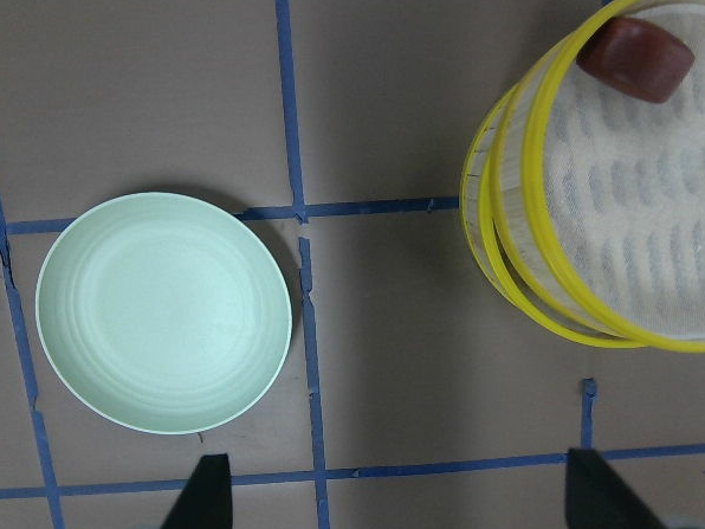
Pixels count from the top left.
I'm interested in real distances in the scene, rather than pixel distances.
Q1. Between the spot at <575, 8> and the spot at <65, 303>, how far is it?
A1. 45.7 cm

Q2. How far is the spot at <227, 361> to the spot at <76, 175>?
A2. 19.1 cm

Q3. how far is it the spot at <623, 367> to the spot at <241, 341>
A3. 33.2 cm

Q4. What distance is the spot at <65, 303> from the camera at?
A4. 43.7 cm

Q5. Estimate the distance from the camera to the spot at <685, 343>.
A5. 33.0 cm

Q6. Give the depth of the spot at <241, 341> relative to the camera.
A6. 45.8 cm

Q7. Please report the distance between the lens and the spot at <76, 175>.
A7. 43.2 cm

